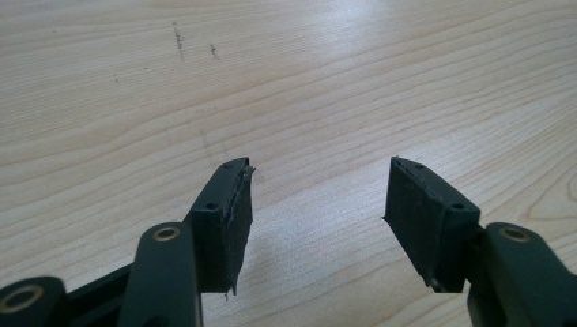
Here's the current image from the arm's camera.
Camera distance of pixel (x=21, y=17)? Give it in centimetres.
About 21.1 centimetres.
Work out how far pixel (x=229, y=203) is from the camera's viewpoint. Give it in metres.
0.078 metres.
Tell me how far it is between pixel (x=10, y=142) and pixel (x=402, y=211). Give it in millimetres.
Best guess: 202 millimetres.
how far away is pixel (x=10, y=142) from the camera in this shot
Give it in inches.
It's 6.3 inches away.
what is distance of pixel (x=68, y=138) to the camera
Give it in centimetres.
Somewhere near 16.2 centimetres.
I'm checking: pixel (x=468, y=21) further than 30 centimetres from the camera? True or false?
false
